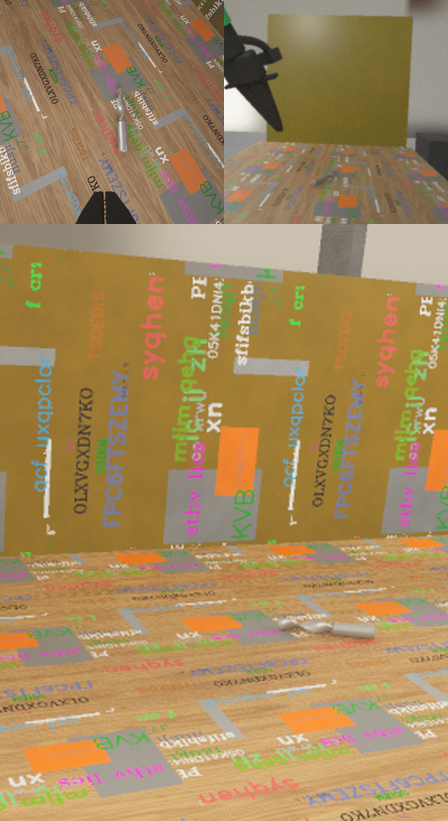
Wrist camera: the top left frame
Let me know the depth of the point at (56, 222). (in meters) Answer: That's 0.192 m.
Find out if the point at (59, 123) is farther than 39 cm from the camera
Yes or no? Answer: No.
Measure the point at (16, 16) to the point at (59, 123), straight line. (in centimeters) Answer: About 18.6 cm, straight-line.
